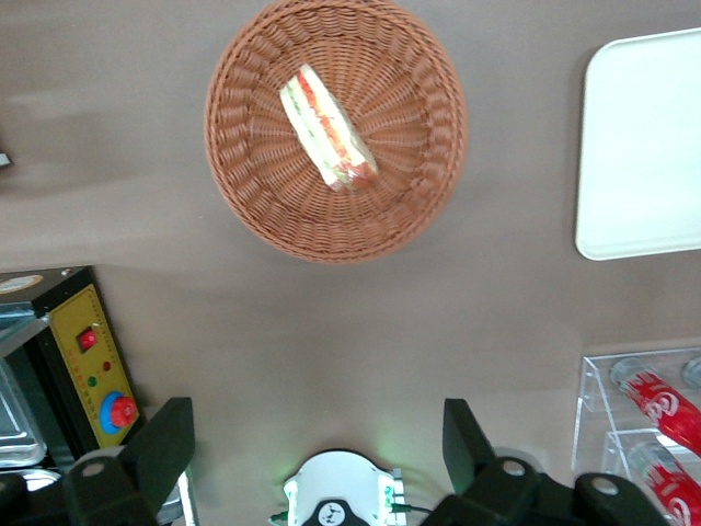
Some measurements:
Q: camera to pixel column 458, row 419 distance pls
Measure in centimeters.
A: About 13.0 cm.
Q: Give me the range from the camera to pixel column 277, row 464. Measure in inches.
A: About 28.3 in.
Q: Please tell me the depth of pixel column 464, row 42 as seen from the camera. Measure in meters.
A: About 0.487 m.
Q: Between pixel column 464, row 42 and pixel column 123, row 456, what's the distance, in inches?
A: About 20.6 in.
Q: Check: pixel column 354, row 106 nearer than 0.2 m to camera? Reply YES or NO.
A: NO.
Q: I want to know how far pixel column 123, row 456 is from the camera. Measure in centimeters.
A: About 11.3 cm.
